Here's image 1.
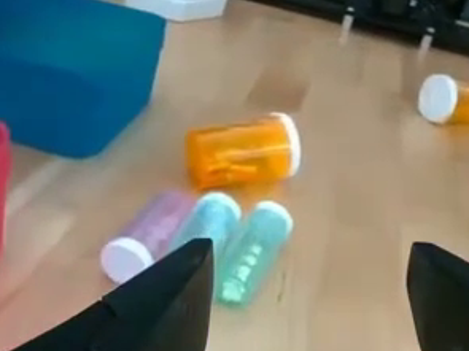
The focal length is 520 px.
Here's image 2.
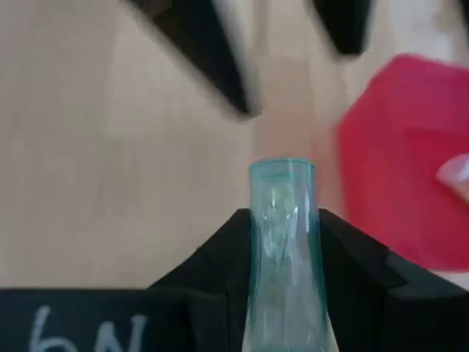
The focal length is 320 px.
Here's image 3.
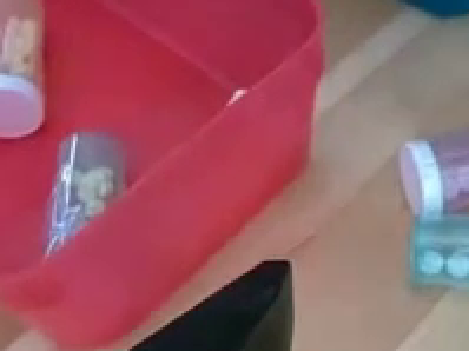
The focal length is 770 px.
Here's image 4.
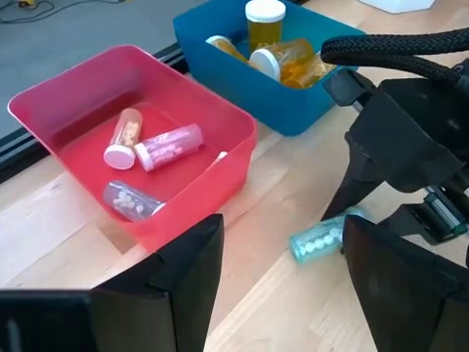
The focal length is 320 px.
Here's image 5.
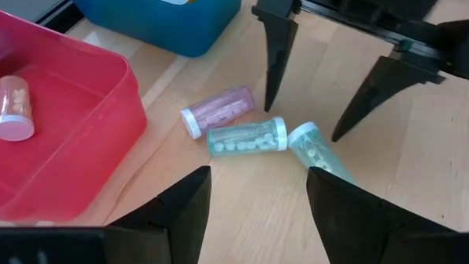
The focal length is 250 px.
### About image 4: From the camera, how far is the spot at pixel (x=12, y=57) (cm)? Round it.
193 cm

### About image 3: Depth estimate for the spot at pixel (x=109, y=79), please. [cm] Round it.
32 cm

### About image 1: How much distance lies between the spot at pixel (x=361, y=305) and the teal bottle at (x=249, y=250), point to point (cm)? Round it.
7 cm

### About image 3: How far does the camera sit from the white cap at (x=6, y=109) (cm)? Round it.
30 cm

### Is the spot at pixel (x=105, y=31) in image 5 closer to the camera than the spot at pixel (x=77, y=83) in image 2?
Nope

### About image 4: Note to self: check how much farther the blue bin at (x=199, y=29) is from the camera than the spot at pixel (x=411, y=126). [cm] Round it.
23 cm

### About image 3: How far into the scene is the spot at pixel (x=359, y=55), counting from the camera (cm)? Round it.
31 cm

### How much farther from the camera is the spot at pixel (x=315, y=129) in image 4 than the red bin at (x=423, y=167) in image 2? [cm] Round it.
9 cm

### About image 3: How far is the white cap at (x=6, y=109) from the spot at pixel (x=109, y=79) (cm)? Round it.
4 cm

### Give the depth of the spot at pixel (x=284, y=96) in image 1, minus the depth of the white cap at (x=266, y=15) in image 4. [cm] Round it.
13 cm

